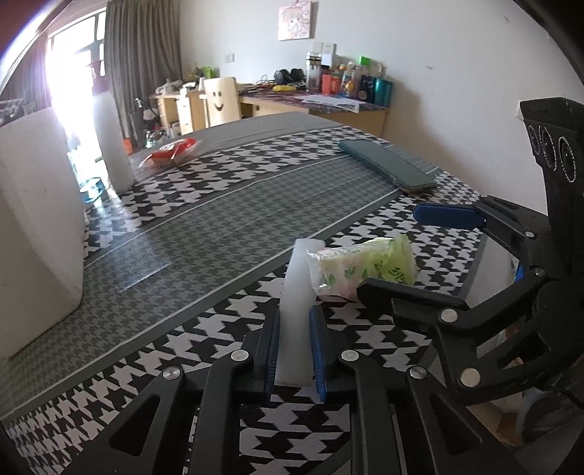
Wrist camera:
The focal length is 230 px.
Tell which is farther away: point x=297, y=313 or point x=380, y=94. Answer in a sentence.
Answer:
That would be point x=380, y=94.
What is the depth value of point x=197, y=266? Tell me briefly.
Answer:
About 0.158 metres.
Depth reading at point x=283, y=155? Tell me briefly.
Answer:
Maybe 0.296 metres.
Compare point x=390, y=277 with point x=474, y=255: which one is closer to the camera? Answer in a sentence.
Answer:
Point x=390, y=277 is closer to the camera.
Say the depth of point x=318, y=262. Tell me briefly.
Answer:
0.128 metres from the camera.
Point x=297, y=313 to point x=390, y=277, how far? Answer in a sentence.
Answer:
That's roughly 0.063 metres.
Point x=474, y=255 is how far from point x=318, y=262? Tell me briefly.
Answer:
Straight line: 0.184 metres.
